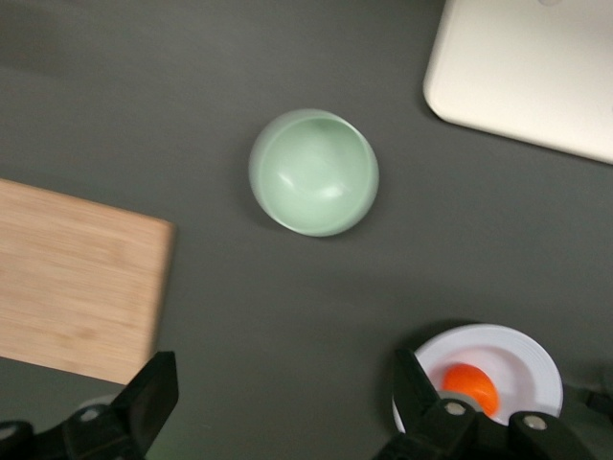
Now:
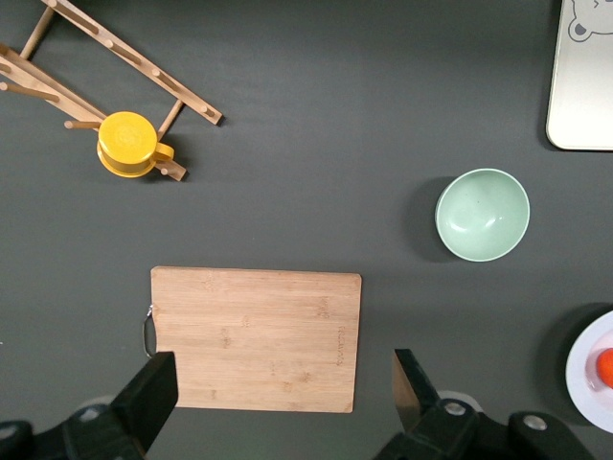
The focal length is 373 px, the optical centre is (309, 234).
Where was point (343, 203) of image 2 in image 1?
[161, 129]
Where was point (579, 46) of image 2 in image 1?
out of view
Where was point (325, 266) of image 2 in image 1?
[129, 204]
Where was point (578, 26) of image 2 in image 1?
out of view
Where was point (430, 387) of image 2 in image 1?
on the gripper
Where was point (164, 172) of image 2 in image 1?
out of view
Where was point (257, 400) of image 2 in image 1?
[24, 349]
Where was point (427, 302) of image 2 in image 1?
[248, 274]
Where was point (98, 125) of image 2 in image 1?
out of view
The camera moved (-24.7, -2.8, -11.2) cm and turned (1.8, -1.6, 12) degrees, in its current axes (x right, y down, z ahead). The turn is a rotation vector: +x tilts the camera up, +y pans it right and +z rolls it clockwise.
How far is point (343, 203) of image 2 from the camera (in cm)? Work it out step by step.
Match in image 1: (161, 129)
Lens distortion: small
Corrected for the turn = (161, 129) rotated by (-1.8, 1.6, -12) degrees = (157, 174)
Shift in x = 157 - 343 = -186 px
Pixels from centre = 157 - 309 = -152 px
Depth = (focal length * move right - pixels from centre * move ahead) / shift = (373 * (-24.7) - (-152) * (-11.2)) / (-186) = (-9213.1 - 1702.4) / (-186) = -10915.5 / (-186) = 58.7 cm
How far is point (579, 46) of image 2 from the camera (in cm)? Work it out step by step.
Match in image 1: out of view, so can't triangulate
Depth ≈ 54.6 cm
